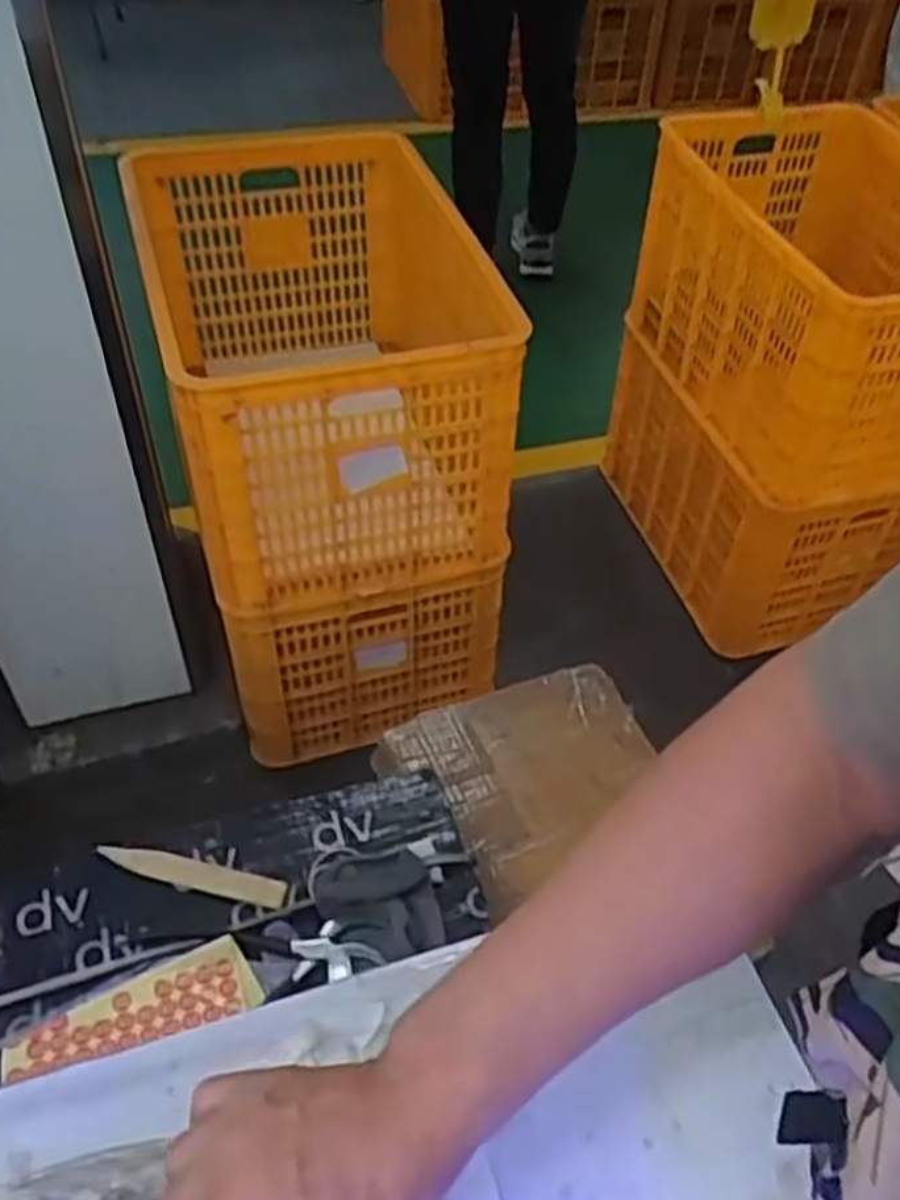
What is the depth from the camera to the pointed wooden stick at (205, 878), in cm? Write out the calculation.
Edge pixels: (95, 850), (288, 899)
Real size across the view: about 15.4 cm
Size in pixels = sqrt((288 - 95)^2 + (899 - 850)^2) = 199 px
Focal length: about 1000 px
Distance = focal length * real size / size in pixels = 1000 * 15.4 / 199 = 77.4 cm
